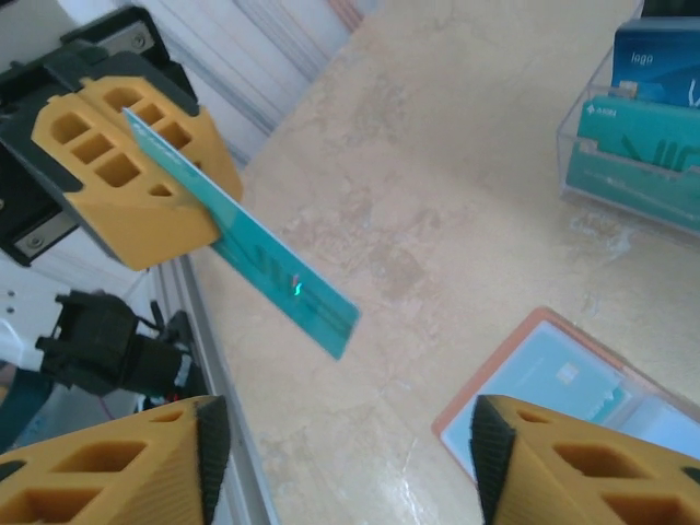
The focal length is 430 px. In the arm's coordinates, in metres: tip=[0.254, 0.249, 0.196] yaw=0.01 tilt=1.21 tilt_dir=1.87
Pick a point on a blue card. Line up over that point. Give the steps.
Blue card: pixel (656, 60)
Going straight down, the gripper lands at: (577, 509)
Gap right in the image ≈ 0.117 m
Gap up in the image ≈ 0.202 m
Image right, in the arm's axes = (cos(yaw), sin(yaw)) = (cos(0.01), sin(0.01)) = (1.000, 0.010)
Image up, in the arm's axes = (-sin(yaw), cos(yaw)) = (-0.010, 1.000)
Move = gap right × image right + gap up × image up = 0.117 × (1.000, 0.010) + 0.202 × (-0.010, 1.000) = (0.115, 0.203) m
Target = tip + move = (0.254, 0.249) + (0.115, 0.203) = (0.369, 0.452) m
Distance to move = √(0.115² + 0.203²) = 0.233 m
Already lined up (within 0.02 m)? 0.233 ≥ 0.02, so no
